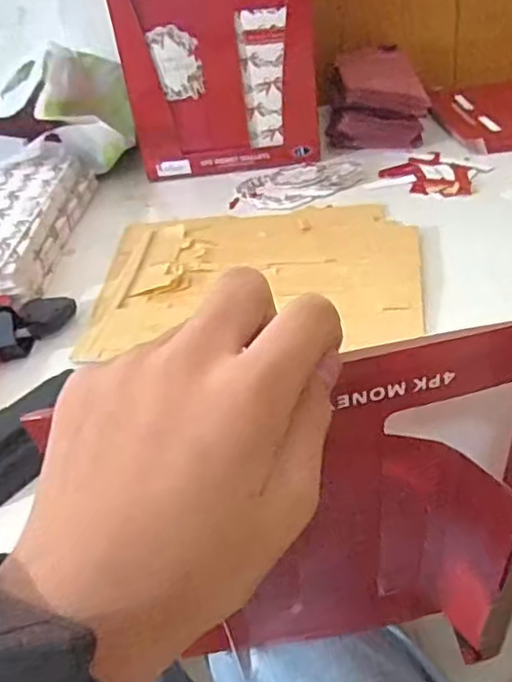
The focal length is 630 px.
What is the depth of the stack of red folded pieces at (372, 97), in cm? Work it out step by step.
Edges: (329, 99), (430, 99)
True span ≈ 12.7 cm
Span in pixels = 430 − 329 = 101 px
Distance = focal length × true span ÷ span in pixels = 630 × 12.7 ÷ 101 = 79.2 cm
